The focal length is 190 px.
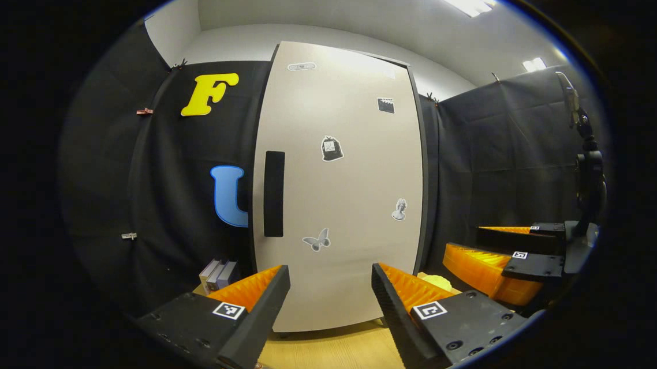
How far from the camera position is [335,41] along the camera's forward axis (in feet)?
3.46

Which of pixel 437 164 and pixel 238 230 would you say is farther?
pixel 437 164

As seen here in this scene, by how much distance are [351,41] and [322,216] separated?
1.60m

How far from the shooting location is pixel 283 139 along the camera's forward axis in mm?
350

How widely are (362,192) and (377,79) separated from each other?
336 millimetres

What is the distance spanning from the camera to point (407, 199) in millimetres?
401

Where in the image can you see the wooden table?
(337, 355)

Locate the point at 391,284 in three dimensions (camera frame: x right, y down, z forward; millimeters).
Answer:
(42, 77, 102)

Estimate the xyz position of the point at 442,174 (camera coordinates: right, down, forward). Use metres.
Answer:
(0.755, -0.067, 1.057)

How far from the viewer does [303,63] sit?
14.20 inches

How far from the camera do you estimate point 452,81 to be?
4.175 feet

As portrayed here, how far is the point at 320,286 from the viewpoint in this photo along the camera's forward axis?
361 millimetres

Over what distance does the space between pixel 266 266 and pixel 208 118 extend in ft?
2.71

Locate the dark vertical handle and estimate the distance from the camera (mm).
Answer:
(274, 194), 345 mm

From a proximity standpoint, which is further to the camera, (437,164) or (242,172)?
(437,164)

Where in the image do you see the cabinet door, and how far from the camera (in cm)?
(337, 194), 37.2 cm

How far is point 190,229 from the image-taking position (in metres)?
0.69

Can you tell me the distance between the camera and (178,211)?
0.67 metres

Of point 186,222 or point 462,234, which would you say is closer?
point 186,222

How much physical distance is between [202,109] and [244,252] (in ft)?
2.75
